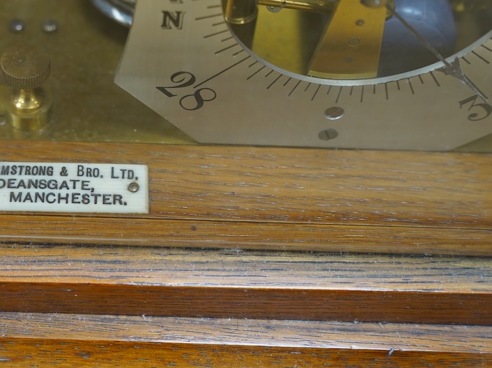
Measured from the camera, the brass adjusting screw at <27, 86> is 29.1 cm away.
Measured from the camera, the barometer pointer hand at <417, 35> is 28.1 cm away.
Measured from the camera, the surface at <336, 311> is 28.3 cm away.
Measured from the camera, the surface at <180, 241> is 28.3 cm away.
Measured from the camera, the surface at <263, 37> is 32.1 cm away.
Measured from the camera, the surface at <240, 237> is 28.4 cm away.
